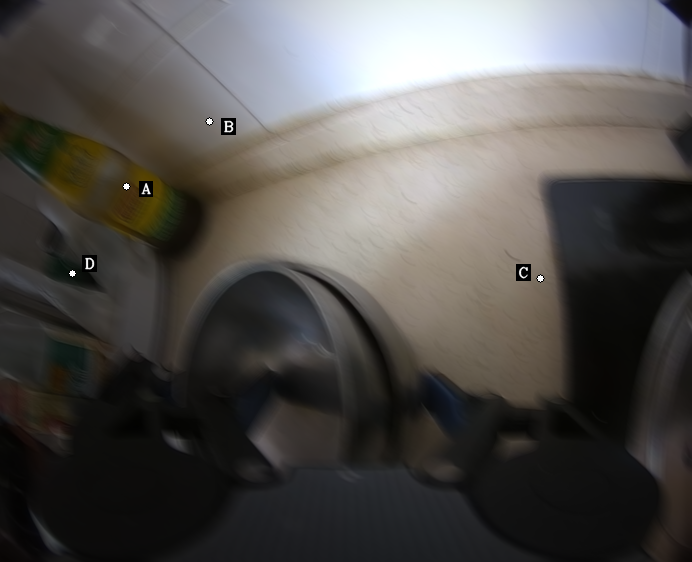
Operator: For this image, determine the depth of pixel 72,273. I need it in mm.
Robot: About 255 millimeters.
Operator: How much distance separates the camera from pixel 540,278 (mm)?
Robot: About 165 millimeters.
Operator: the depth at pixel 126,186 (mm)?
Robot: About 226 millimeters.
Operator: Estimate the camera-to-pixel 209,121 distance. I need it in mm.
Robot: About 235 millimeters.
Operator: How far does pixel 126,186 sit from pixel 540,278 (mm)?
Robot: About 328 millimeters.
